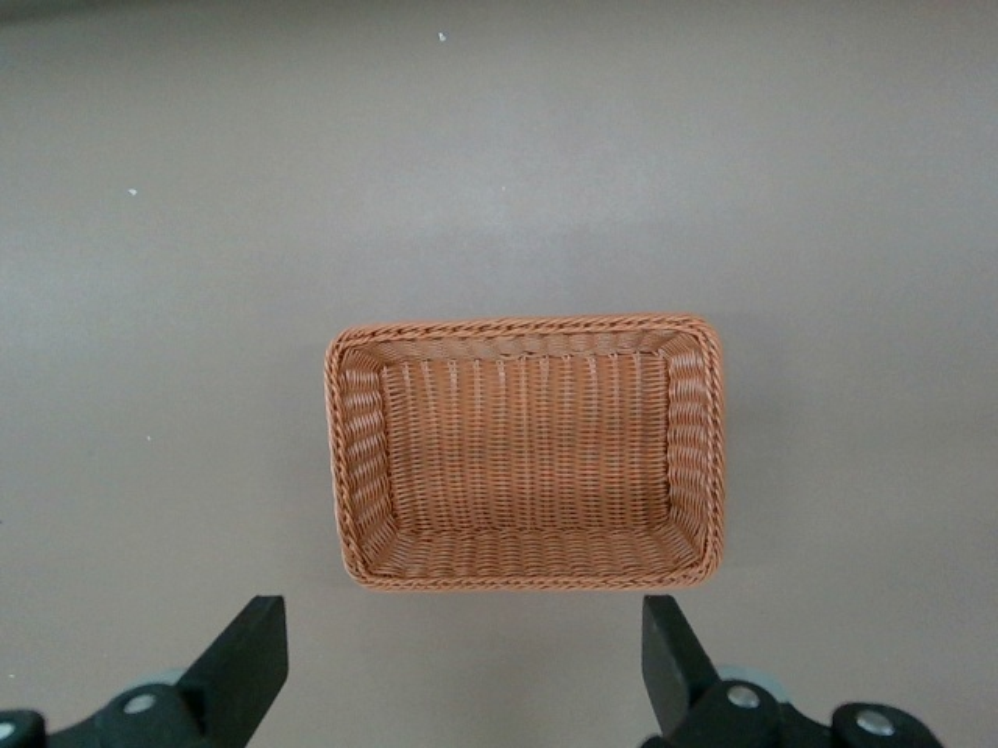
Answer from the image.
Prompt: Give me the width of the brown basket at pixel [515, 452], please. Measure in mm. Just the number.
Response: 236

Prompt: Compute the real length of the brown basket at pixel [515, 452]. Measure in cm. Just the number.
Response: 33.8

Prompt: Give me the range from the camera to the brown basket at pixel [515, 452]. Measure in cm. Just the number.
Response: 58.6

